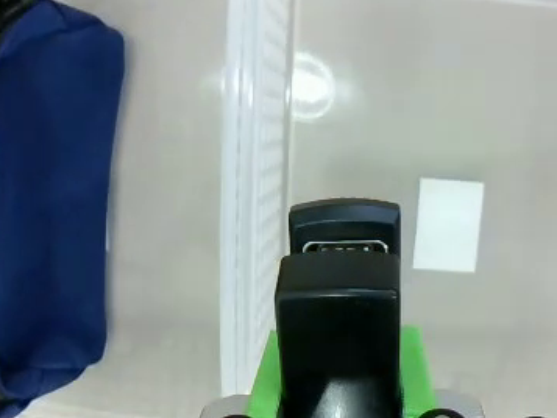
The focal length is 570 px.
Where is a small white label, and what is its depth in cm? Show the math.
Position in the image: (448, 223)
Edges: (444, 269), (452, 181)
Span in pixels = sqrt((452 - 444)^2 + (269 - 181)^2) = 88 px
Physical span: about 4.9 cm
Distance from the camera = focal length * physical span / span in pixels = 570 * 4.9 / 88 = 31.7 cm
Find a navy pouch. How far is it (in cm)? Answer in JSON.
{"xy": [35, 67], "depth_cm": 22.7}
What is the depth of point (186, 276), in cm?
30.9
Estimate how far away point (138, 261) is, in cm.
30.8
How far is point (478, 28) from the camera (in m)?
0.291
